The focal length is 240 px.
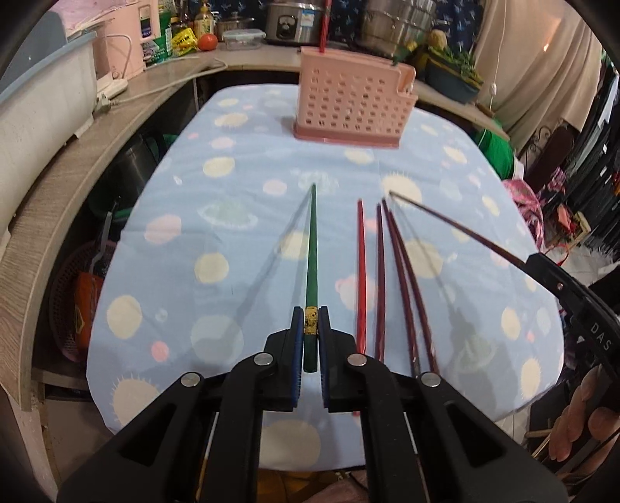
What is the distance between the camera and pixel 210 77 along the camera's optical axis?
587 millimetres

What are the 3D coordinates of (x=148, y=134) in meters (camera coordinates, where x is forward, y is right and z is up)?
(0.456, -0.420, 0.302)

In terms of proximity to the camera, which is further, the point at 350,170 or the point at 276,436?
the point at 350,170

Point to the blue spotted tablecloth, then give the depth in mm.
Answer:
[233,194], 272 mm

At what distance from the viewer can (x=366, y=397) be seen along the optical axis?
6.0 cm

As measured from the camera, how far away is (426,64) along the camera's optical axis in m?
0.619

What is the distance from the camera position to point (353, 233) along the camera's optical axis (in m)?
0.263

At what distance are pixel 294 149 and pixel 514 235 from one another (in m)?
0.411

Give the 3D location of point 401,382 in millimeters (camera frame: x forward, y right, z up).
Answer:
(70, 32, -46)

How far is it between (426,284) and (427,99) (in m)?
0.637

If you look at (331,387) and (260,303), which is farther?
(260,303)

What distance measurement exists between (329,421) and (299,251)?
0.541ft

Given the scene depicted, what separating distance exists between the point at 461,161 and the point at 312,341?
0.485 meters

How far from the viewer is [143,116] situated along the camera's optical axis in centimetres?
26.5

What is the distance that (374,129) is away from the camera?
340 millimetres

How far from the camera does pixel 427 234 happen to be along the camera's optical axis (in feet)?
0.910

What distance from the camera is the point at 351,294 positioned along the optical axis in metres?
0.224

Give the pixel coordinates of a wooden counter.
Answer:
(78, 163)

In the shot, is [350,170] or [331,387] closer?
[331,387]

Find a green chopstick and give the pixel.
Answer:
(311, 248)

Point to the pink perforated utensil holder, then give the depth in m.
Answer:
(351, 105), 0.299 m
